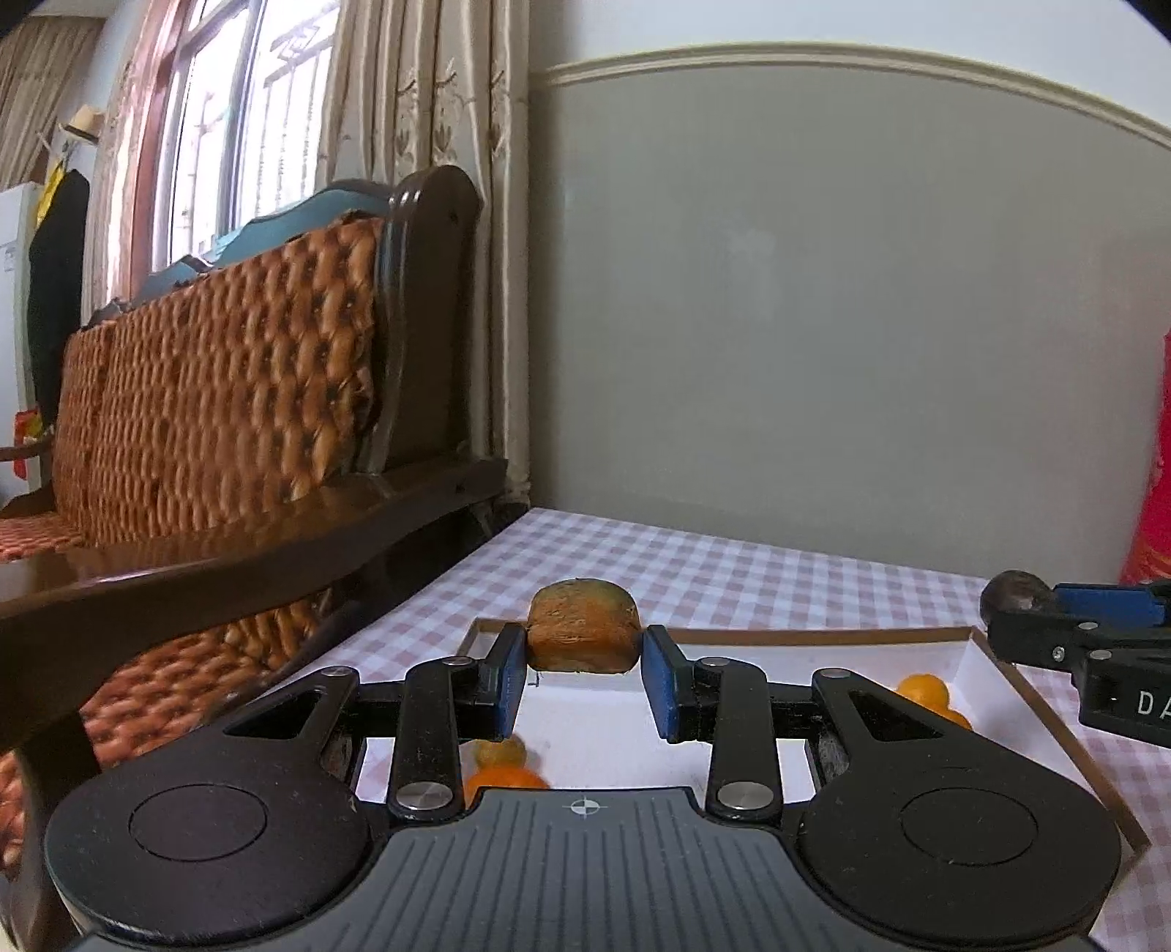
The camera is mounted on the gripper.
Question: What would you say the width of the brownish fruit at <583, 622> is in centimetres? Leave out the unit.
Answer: 3.0

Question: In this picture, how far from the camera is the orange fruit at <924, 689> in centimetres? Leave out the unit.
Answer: 25.7

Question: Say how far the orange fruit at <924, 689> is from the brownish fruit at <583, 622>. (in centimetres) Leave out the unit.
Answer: 23.9

